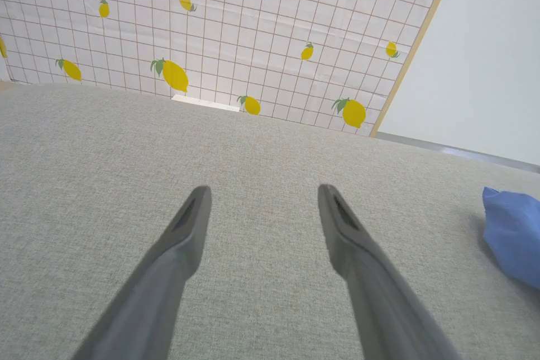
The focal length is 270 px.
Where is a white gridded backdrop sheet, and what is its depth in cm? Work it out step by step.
Pixel: (235, 41)
Endpoints: (5, 59), (405, 59)
Size in pixels = 405 - 5 = 400 px
True size ≈ 124.6 cm
Depth = focal length * true size / size in pixels = 270 * 124.6 / 400 = 84.1 cm
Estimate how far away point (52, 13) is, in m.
0.755
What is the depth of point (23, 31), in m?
0.788
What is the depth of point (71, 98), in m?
0.339
